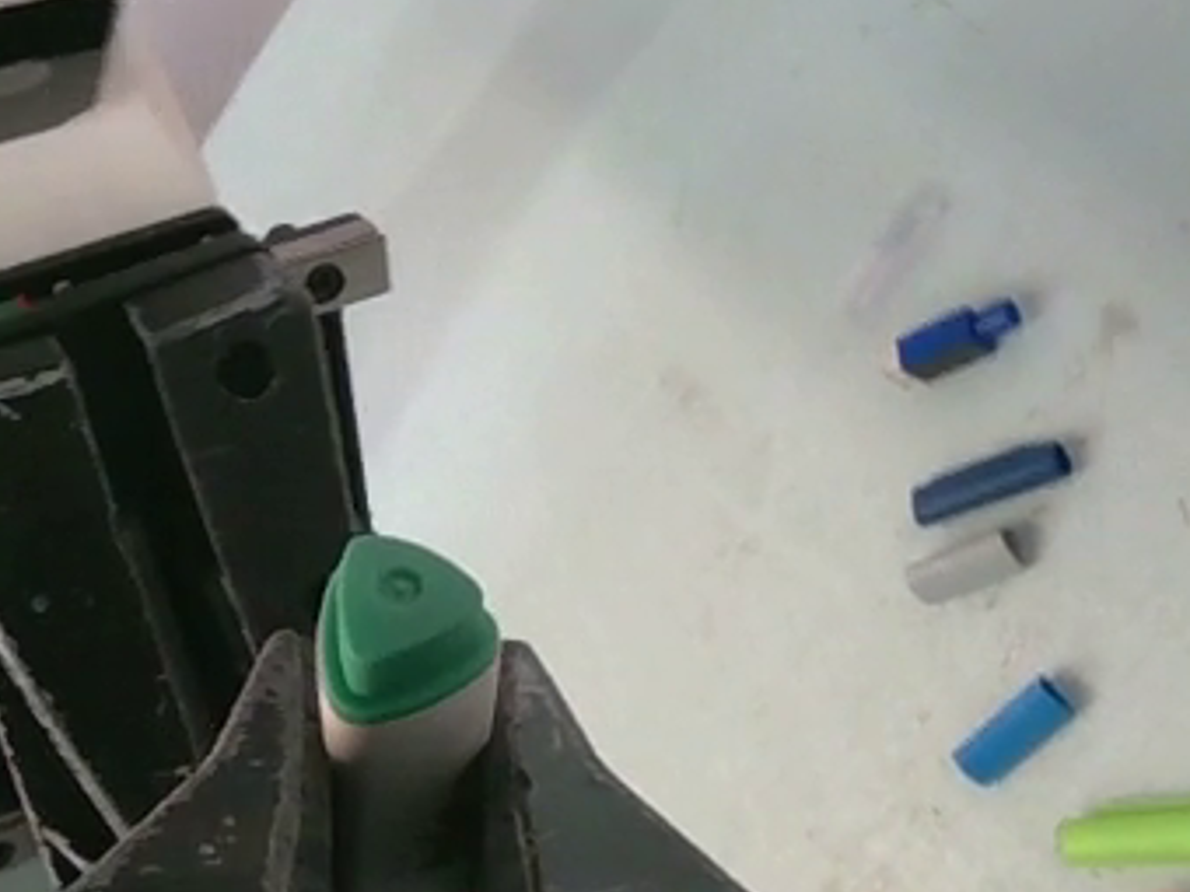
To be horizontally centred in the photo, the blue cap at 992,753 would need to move left.
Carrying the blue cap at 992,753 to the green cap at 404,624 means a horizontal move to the left in the frame.
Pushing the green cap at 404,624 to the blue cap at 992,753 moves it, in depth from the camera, farther
